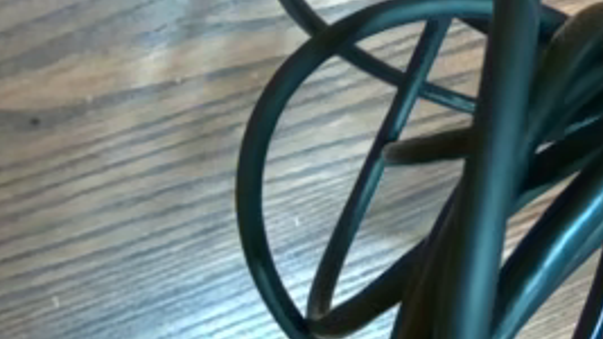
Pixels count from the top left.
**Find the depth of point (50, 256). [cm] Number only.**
22

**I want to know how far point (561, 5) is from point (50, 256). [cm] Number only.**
18

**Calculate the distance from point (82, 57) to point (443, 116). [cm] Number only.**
11

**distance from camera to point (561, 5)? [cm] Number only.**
24

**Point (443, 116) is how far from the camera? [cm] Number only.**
24

